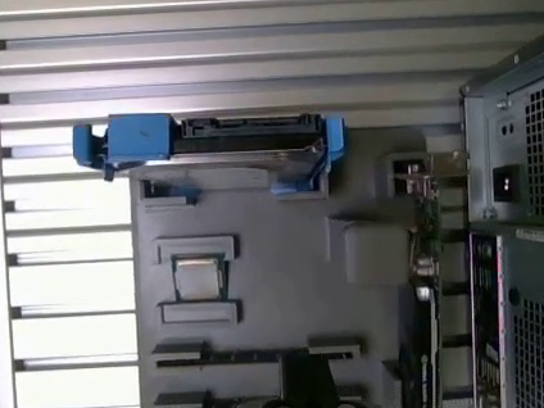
[INFO] direct distance pixel (114, 132)–the small silver chip located at (193, 277): 6 inches.
[INFO] direct distance pixel (67, 16)–the ram located at (243, 356): 11 inches.
[INFO] direct distance pixel (187, 308)–pixel (481, 275): 8 inches.
